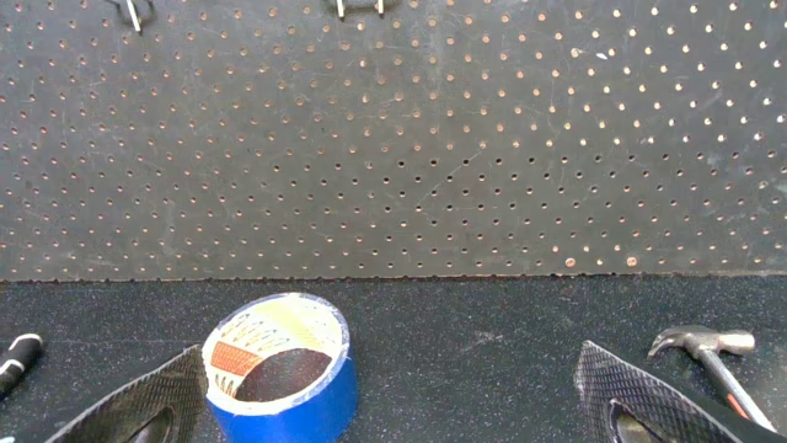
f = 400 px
- To make more packing room between the gripper and the blue tape at 312,422, which direction should the blue tape at 312,422 be pushed, as seen from the camera, right or left?
= left
- Approaching the hammer at 703,340 to sweep it apart from the blue tape at 312,422: come at it from the left or right, in camera terms?
= left
- If the gripper sweeps from the far right of the camera view to the far left, does it pass the hammer at 703,340 before or after passing its current position?
= before
